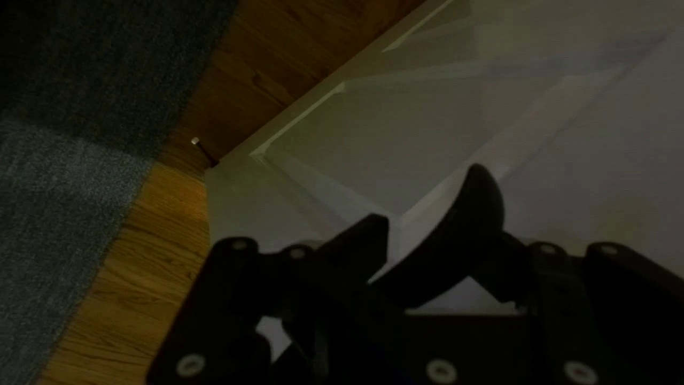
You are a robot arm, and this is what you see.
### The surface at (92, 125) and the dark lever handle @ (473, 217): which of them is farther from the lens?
the surface at (92, 125)

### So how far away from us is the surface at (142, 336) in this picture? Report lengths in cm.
101.8 cm

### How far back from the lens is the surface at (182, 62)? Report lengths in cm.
91.9 cm

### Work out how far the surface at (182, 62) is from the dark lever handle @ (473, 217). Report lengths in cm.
94.3 cm

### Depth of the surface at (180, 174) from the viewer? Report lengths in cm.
97.0 cm

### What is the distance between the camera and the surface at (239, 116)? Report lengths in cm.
99.2 cm

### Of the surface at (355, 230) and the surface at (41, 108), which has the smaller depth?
the surface at (355, 230)

